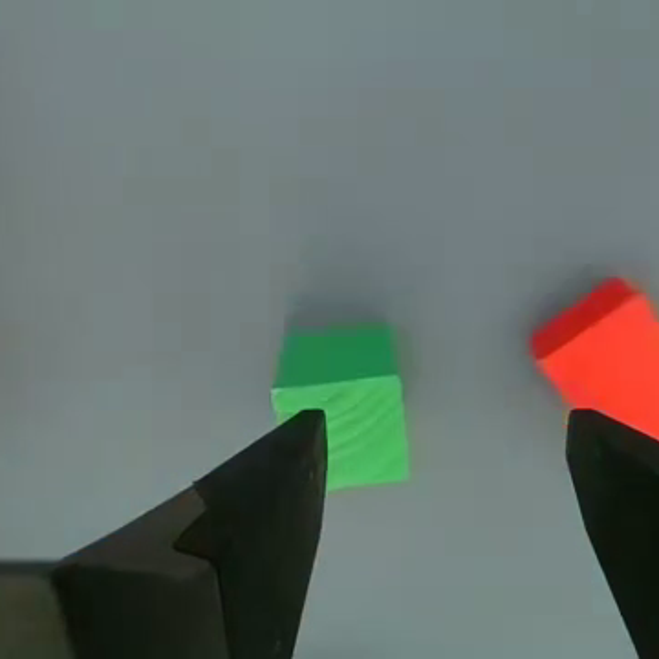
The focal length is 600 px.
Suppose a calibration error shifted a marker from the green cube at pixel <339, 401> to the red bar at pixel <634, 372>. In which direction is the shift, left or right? right
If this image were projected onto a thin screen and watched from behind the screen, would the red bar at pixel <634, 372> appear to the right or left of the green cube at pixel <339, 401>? left
